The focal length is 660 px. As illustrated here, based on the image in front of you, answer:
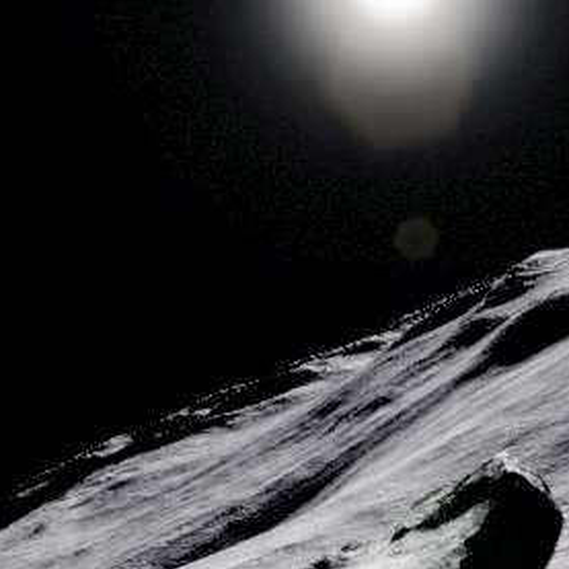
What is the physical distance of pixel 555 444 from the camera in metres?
62.7

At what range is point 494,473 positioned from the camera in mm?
47643

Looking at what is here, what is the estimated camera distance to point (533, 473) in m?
48.4

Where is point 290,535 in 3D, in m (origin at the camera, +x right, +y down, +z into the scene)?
(1.35, 30.72, 79.97)

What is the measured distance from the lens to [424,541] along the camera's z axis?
1831 inches

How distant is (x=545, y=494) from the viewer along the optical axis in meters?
44.4

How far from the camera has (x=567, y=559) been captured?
35.5m

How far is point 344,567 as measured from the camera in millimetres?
51602

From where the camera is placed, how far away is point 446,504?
51.0m

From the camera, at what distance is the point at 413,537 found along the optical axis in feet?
162
